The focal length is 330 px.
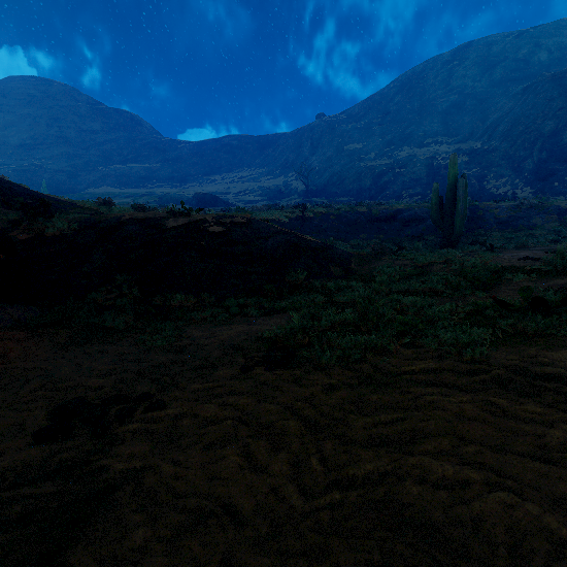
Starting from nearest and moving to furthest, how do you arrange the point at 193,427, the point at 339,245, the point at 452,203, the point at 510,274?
the point at 193,427 → the point at 510,274 → the point at 452,203 → the point at 339,245

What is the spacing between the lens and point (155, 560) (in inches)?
43.0

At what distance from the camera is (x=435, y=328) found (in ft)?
12.5

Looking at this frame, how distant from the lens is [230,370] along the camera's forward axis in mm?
2989

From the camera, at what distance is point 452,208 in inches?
607

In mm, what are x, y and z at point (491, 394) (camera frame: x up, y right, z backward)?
(-725, 1344, -2170)

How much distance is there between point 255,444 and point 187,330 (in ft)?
11.4

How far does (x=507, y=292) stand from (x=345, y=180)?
54442 mm

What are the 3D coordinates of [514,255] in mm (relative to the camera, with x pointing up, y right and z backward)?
(814, 6870, -10222)

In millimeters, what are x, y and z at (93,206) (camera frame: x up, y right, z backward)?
(2865, -7173, -12259)

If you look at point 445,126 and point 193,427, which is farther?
point 445,126

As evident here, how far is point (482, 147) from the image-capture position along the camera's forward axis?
4780 cm

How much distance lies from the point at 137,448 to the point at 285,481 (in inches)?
36.8

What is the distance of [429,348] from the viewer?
3.15m

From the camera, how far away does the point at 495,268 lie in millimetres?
7281

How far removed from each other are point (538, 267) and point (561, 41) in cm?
8143

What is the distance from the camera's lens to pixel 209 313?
19.2 ft

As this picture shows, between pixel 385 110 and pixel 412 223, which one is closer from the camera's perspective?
pixel 412 223

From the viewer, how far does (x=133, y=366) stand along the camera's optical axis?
11.1 ft

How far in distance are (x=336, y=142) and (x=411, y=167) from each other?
91.9 ft

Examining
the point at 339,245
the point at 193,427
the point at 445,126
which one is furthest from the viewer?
the point at 445,126

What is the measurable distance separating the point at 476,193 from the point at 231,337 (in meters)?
42.7

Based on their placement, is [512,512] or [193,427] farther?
[193,427]
